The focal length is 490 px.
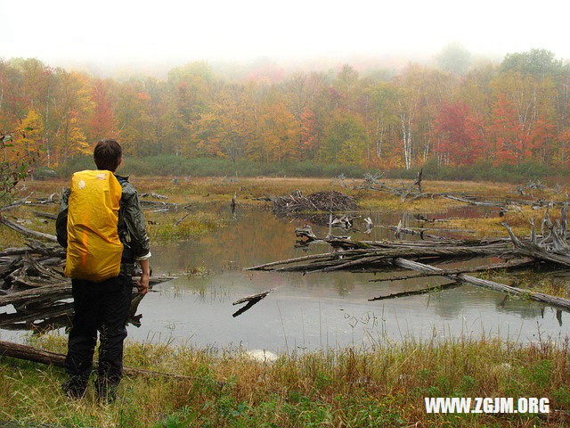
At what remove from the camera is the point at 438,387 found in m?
4.97

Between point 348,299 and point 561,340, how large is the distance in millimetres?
4285

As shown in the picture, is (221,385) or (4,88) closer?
(221,385)

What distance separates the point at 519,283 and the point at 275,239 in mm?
10153

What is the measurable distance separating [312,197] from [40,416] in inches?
1147

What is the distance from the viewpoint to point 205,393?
15.4 feet

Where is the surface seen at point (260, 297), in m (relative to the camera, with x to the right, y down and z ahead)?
(-0.49, 1.65, 9.82)

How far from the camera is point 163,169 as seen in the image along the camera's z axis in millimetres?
63250

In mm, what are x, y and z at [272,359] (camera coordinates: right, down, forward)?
(-166, 2012, 6832)

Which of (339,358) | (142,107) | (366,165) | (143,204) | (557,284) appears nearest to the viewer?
(339,358)

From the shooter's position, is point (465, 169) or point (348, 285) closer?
point (348, 285)

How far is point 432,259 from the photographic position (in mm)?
9898

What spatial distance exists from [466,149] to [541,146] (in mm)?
8616

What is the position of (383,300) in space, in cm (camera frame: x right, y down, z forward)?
(209, 183, 1050)

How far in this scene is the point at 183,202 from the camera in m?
34.2

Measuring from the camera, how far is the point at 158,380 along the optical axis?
202 inches

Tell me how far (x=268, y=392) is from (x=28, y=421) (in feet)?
6.99

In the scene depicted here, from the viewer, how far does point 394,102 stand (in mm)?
73125

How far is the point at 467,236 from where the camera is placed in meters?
18.4

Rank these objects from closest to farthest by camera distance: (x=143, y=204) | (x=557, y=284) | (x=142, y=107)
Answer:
(x=557, y=284) → (x=143, y=204) → (x=142, y=107)

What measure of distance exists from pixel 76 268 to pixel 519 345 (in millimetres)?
6070

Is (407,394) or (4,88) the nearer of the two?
(407,394)

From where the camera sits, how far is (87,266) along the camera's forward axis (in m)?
4.49
